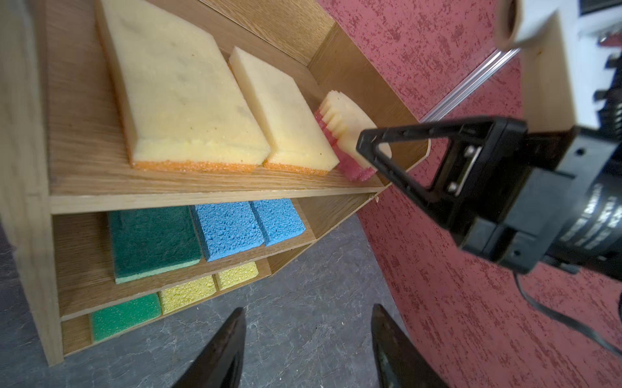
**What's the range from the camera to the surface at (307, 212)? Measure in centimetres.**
approximately 40.0 centimetres

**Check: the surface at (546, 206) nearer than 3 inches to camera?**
nope

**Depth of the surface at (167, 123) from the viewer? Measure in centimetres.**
approximately 10.1 centimetres

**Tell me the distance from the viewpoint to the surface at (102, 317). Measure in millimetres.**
approximately 268 millimetres

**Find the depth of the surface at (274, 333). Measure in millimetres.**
approximately 428 millimetres

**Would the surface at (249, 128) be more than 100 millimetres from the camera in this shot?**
yep

